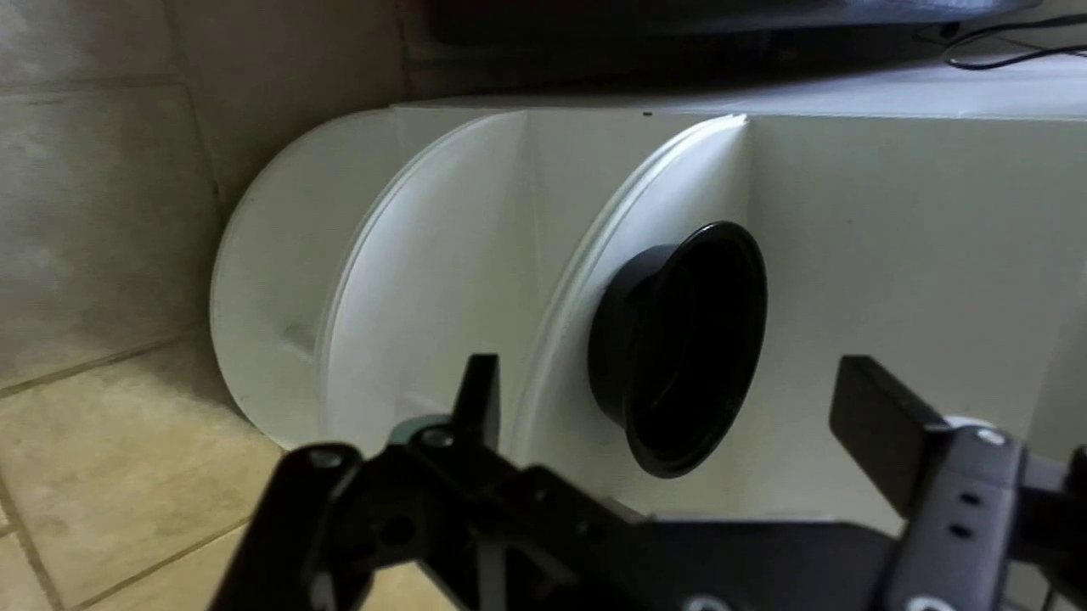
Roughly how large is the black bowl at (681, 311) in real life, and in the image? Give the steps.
Physical size: about 15.9 cm
Opposite edges: (639, 464), (709, 225)
Size in pixels = sqrt((709 - 639)^2 + (464 - 225)^2) = 249 px
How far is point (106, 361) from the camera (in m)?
0.737
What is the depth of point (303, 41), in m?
0.816
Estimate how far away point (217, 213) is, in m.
0.789
